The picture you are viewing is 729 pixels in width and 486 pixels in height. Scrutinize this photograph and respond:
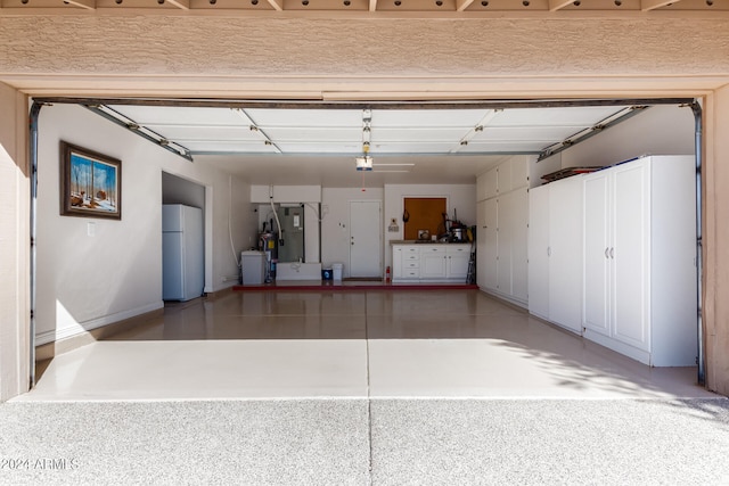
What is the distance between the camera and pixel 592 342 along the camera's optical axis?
4.07m

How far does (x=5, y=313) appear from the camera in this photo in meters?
2.53

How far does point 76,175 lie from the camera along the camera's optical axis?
3.92 metres

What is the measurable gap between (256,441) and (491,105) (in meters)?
2.87

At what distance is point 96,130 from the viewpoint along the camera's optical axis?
13.8 feet

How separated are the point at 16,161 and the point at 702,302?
15.7 feet

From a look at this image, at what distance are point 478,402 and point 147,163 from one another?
194 inches

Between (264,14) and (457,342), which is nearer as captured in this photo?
(264,14)

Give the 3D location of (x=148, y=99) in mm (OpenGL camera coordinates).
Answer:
(-1661, 1104, -3031)

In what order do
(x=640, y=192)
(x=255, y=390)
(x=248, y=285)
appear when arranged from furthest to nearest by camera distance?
(x=248, y=285)
(x=640, y=192)
(x=255, y=390)

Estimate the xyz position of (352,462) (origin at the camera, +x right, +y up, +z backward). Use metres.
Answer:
(-0.06, -1.03, -1.85)

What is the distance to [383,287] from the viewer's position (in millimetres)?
8547

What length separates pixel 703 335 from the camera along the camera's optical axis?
2814mm

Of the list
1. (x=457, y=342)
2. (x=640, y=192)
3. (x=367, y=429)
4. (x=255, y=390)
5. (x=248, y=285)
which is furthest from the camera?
(x=248, y=285)

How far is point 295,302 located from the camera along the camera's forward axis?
6.87 meters

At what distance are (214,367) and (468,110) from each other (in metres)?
3.37

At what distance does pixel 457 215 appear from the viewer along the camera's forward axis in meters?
9.96

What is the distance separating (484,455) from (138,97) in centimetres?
320

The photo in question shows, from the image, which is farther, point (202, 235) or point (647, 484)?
point (202, 235)

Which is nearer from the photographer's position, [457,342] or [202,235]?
[457,342]

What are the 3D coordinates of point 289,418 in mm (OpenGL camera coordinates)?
(-437, -1028, -2309)

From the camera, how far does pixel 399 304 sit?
6.59 metres

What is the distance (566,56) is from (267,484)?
286 cm
